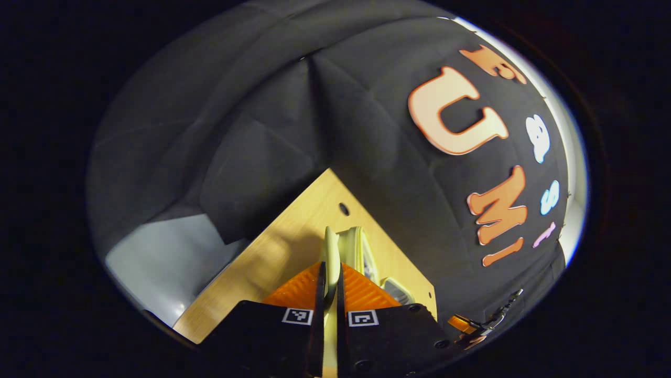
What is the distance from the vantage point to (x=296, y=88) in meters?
0.502

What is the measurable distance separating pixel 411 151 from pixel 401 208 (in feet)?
0.944

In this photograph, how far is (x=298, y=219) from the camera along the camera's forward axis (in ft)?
1.413

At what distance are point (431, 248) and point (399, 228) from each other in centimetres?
24.4

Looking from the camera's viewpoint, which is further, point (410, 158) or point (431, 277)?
point (431, 277)

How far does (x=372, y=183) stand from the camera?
27.27 inches

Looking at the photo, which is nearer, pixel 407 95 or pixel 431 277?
pixel 407 95

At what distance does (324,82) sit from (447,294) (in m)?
1.593

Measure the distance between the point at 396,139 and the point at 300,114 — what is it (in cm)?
37.9

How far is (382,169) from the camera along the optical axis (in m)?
0.640

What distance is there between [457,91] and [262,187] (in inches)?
37.80

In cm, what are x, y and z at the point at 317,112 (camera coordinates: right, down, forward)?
(-6.8, -35.0, 57.6)

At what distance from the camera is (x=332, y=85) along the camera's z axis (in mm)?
491

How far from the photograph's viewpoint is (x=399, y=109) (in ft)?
1.592

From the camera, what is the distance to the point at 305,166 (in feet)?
2.396

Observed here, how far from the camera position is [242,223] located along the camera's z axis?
876 millimetres

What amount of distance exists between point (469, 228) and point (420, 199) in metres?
0.339

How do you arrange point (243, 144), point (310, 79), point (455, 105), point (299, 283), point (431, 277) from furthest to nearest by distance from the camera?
point (431, 277)
point (243, 144)
point (310, 79)
point (455, 105)
point (299, 283)

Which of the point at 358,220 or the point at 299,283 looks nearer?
the point at 299,283

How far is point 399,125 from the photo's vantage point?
0.519 metres

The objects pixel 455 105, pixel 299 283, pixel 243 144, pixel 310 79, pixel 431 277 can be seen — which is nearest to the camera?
pixel 299 283

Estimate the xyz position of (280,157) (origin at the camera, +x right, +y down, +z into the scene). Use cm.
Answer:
(-23.8, -17.2, 68.5)

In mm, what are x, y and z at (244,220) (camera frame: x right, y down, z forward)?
(-526, 184, 864)
